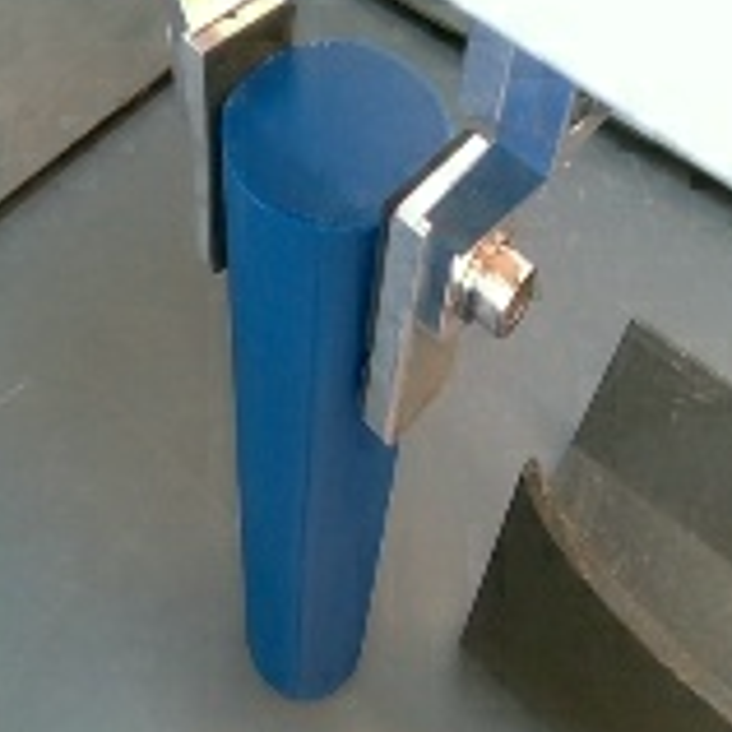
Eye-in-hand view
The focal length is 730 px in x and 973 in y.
Please give distance of the point at column 535, row 535 from the point at column 164, row 613.
a. 0.124m
b. 0.070m
a
What's the distance to the point at column 164, row 613 from the camera position?
a. 0.167m
b. 0.238m
b
the depth at the point at column 493, row 595?
a. 0.220m
b. 0.445m
a
The point at column 400, row 525 is how far from the camera?
a. 0.132m
b. 0.266m
c. 0.187m
b
Any idea how far the point at column 34, row 627 is from the point at column 238, row 720?
a. 0.044m
b. 0.075m
c. 0.025m
d. 0.128m
b
Which is farther from the spot the photo was taken from, the point at column 442, row 372 or the point at column 34, row 627?
a. the point at column 442, row 372
b. the point at column 34, row 627
b
From the camera, how far is the point at column 238, row 720?
a. 0.121m
b. 0.066m
c. 0.223m
c
